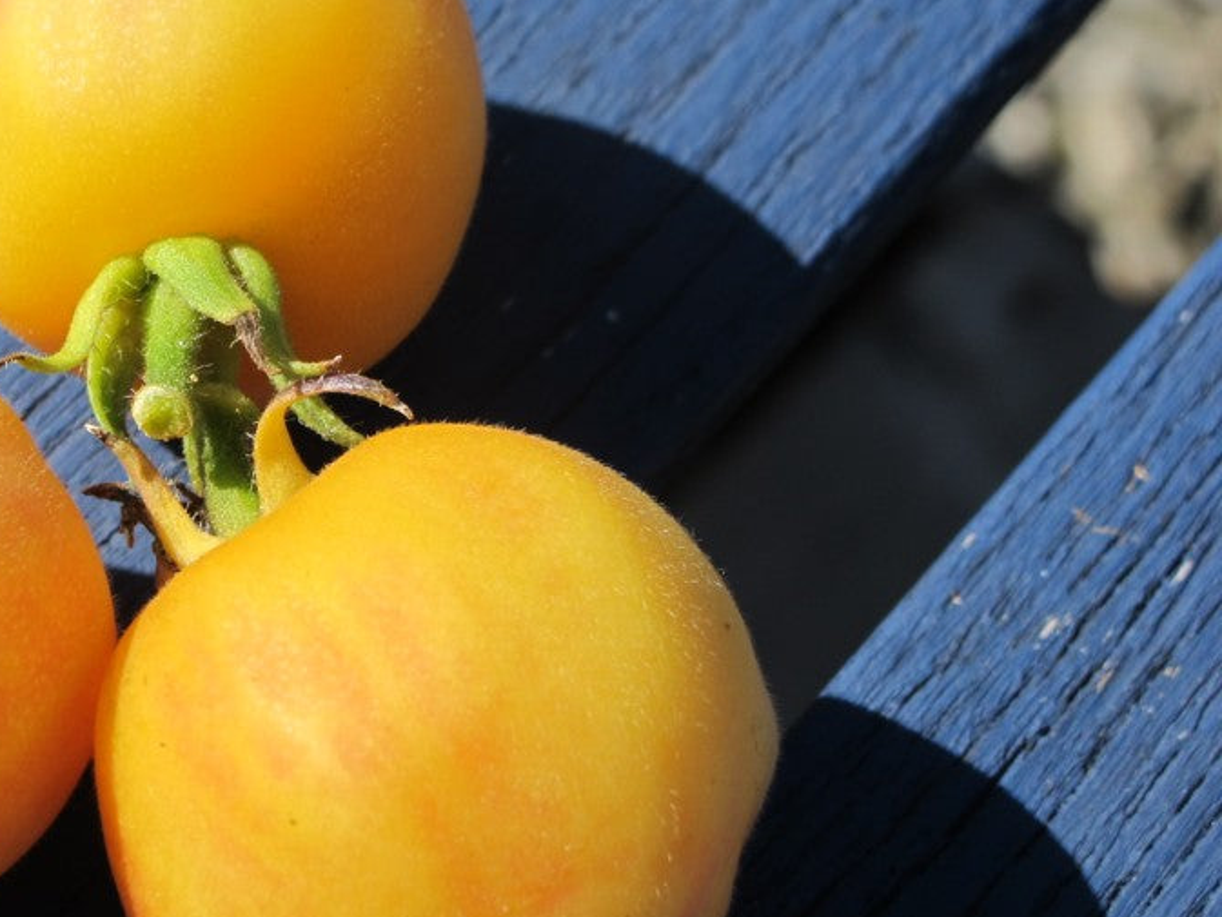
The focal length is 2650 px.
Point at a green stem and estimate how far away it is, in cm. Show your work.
Position in the image: (193, 367)
Opposite edges: (111, 262), (285, 485)
Size in pixels = sqrt((285 - 111)^2 + (485 - 262)^2) = 283 px
True size ≈ 2.2 cm
Distance = focal length * true size / size in pixels = 2650 * 2.2 / 283 = 20.6 cm
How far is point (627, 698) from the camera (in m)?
0.183
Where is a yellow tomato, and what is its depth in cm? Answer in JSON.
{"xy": [433, 767], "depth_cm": 18.0}
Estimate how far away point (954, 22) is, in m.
0.257
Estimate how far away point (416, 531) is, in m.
0.186
